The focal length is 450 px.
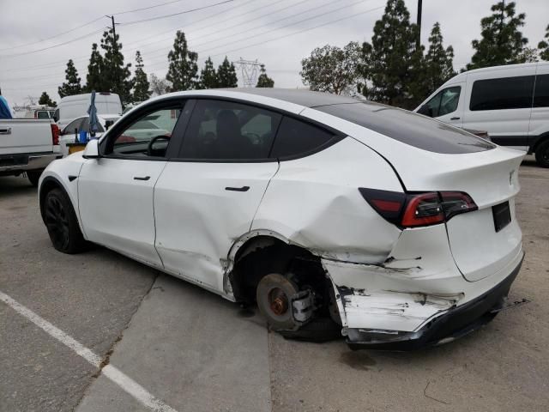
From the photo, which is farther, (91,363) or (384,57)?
(384,57)

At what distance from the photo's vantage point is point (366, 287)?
2383 mm

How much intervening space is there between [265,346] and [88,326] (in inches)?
51.0

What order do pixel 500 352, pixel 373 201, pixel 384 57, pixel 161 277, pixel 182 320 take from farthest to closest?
pixel 384 57, pixel 161 277, pixel 182 320, pixel 500 352, pixel 373 201

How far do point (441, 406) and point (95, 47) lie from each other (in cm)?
4173

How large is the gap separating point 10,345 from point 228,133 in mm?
2001

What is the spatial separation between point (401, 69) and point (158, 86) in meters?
43.3

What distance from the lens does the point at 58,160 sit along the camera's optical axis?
4.68 m

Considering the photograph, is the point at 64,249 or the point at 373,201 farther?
the point at 64,249

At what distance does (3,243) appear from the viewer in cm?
529

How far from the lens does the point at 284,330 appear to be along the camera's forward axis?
2.86 meters

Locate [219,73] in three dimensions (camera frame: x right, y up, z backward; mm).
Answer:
(-5849, 14011, -47188)

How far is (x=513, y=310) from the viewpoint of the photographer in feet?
10.5

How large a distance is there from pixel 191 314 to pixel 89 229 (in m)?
1.58

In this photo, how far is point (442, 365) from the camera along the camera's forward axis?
8.41 ft

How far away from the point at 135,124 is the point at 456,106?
8611 mm

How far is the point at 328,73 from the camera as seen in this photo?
3080 centimetres

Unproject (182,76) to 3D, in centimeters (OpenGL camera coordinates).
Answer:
(-828, 1160, -4009)

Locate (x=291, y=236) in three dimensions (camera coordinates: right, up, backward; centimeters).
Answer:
(9, -17, -250)

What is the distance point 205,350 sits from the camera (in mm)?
2820

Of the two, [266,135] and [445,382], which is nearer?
[445,382]

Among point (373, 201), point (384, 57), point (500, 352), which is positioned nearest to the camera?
point (373, 201)

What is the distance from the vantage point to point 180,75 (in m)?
40.2
